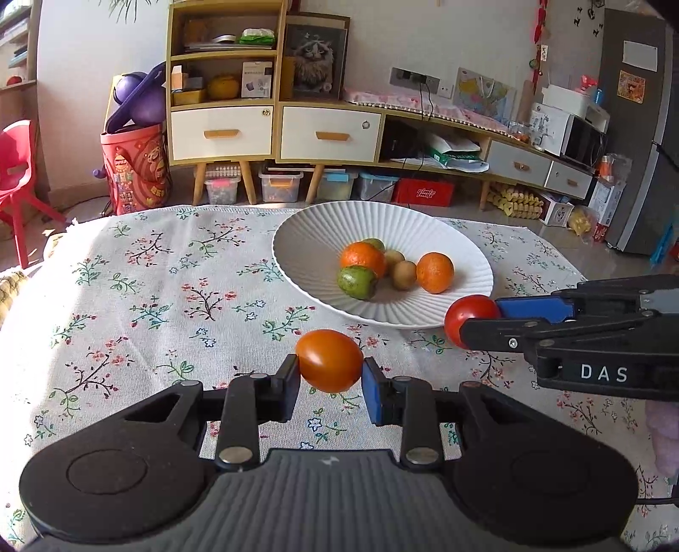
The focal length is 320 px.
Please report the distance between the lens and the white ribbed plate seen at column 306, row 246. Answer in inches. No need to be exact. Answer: 12in
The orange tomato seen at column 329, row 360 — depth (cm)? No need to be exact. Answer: 14cm
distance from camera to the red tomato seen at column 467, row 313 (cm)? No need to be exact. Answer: 17cm
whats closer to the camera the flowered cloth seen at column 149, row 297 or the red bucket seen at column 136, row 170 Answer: the flowered cloth
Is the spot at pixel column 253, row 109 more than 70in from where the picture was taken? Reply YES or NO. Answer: NO
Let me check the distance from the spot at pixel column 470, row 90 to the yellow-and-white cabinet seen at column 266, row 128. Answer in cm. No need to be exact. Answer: 105cm
